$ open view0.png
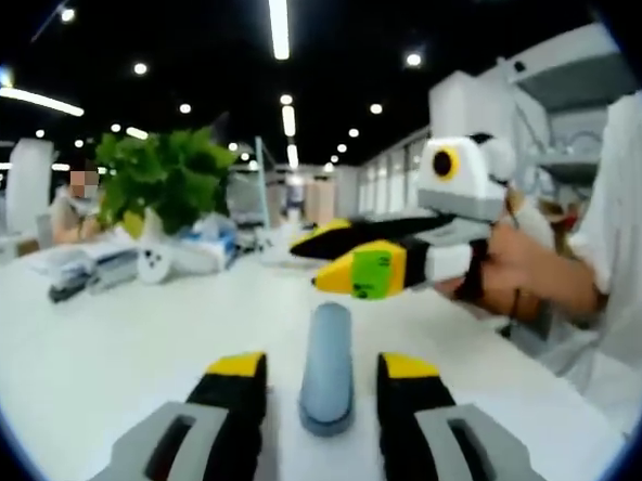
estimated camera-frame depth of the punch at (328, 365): 8.8 centimetres
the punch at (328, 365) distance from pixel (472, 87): 278.5 centimetres
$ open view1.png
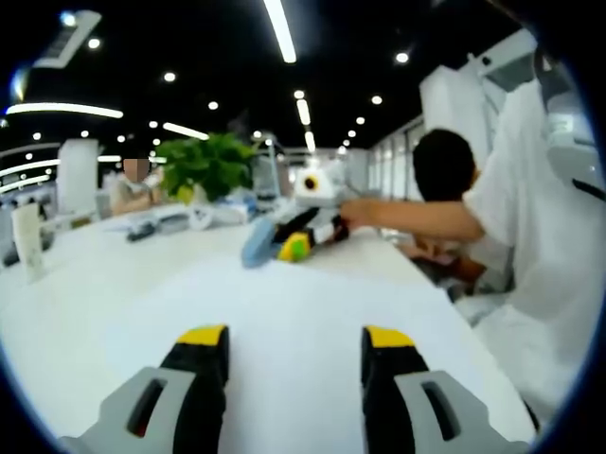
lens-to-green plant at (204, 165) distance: 42.2 centimetres
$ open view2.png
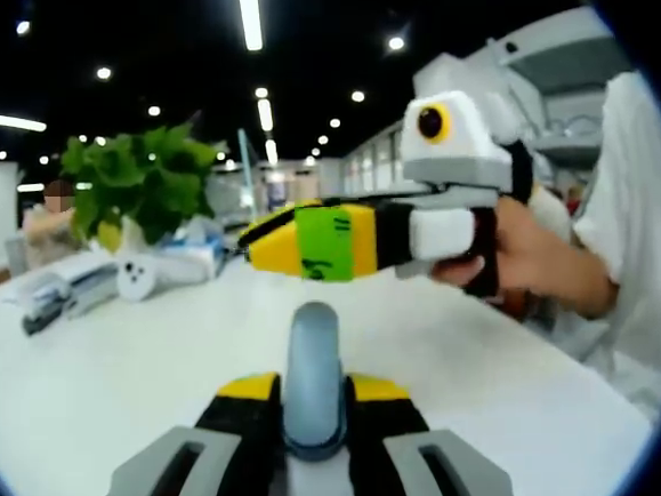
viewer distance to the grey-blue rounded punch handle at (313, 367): 8.3 centimetres
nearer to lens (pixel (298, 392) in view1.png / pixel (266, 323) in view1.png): pixel (298, 392) in view1.png
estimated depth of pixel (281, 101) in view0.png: 323.9 centimetres
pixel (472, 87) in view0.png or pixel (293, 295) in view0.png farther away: pixel (472, 87) in view0.png
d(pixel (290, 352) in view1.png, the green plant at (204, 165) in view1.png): 45.0 centimetres
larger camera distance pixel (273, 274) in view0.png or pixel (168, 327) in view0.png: pixel (273, 274) in view0.png
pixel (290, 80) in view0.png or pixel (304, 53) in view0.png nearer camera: pixel (304, 53) in view0.png
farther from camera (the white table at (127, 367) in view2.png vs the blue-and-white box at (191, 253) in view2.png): the blue-and-white box
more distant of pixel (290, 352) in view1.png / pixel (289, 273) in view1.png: pixel (289, 273) in view1.png
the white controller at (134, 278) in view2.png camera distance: 23.9 centimetres
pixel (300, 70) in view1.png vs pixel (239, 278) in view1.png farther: pixel (300, 70) in view1.png
